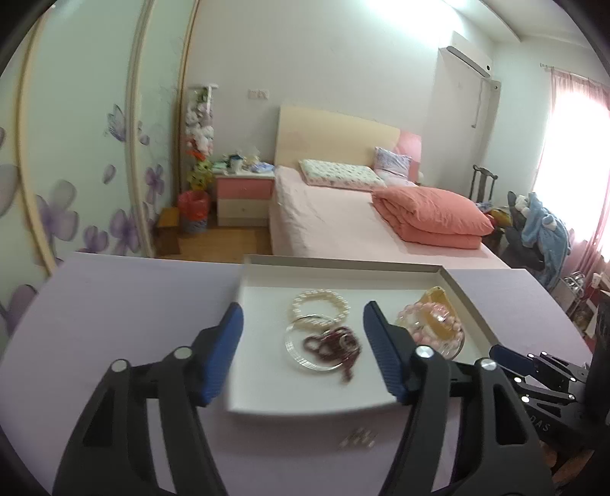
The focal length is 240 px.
the surface at (116, 145) camera range: 797 mm.
depth of the surface at (166, 153): 1491 mm.
the surface at (427, 231) depth: 1118 mm.
the surface at (427, 367) camera range: 62 mm.
foreground pick, the surface at (344, 364) vs the surface at (408, 290): The surface at (344, 364).
lens-to-surface at (107, 285) distance: 240 mm.
the surface at (107, 285) to the surface at (427, 231) dist: 1289 mm.
